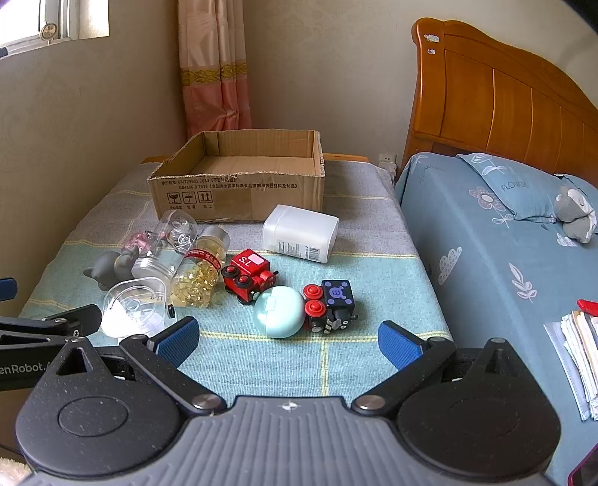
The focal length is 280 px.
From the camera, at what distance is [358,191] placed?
49.5 centimetres

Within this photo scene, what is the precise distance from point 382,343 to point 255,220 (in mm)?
305

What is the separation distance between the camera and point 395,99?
3.453ft

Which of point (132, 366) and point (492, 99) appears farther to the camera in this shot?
point (492, 99)

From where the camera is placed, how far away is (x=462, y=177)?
846 millimetres

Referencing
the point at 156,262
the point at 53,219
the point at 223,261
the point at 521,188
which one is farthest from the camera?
the point at 521,188

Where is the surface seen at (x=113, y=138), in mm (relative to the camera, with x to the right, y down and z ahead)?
(-442, -297, 551)

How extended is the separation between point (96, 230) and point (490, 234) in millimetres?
891

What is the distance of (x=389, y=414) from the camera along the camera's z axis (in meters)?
0.054

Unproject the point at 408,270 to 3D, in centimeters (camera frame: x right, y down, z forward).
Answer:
(15.5, 1.8, 34.0)

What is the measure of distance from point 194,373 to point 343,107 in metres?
1.220

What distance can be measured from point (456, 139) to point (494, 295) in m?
0.784

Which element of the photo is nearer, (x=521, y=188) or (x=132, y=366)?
(x=132, y=366)

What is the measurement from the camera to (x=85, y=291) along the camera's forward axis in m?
0.297

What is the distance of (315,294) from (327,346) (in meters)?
0.053

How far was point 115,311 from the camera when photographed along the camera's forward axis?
0.760ft

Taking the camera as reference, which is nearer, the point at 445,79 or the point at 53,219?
the point at 53,219

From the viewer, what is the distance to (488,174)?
0.792 meters

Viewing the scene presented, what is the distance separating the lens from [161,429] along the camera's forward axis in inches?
1.74

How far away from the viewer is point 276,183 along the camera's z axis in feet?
1.186

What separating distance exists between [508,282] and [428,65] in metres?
0.881

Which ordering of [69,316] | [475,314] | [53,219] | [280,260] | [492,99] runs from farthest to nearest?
1. [492,99]
2. [475,314]
3. [53,219]
4. [280,260]
5. [69,316]

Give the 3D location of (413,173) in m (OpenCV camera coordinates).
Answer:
(0.495, -0.332, 1.003)
